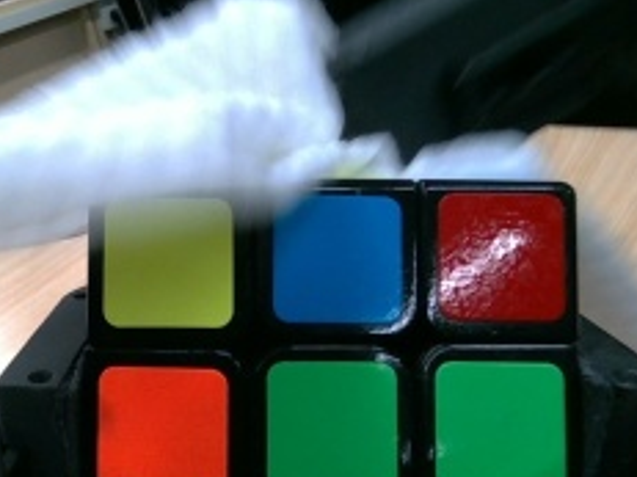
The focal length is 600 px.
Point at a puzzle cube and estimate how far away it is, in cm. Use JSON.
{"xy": [332, 423], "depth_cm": 7.1}
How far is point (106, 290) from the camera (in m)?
0.074
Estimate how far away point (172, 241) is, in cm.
7.4
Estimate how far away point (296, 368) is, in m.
0.072
